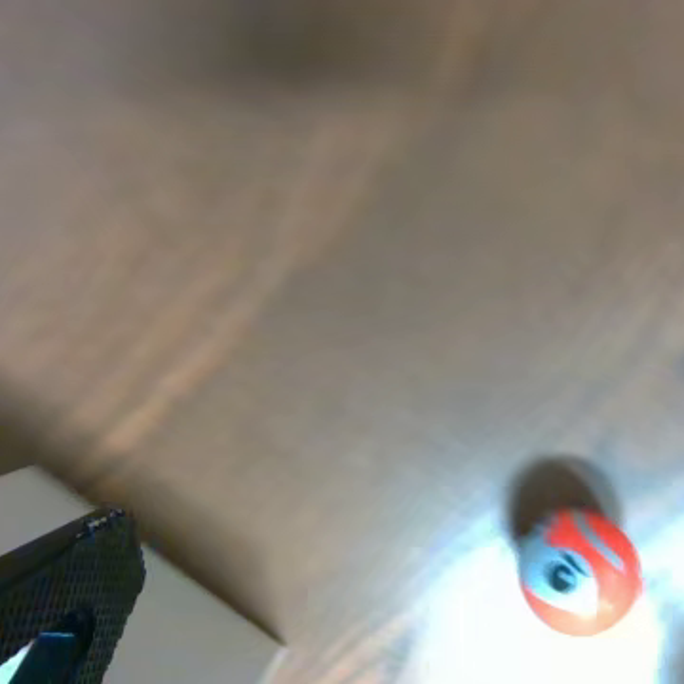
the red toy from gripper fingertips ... 0.203 m
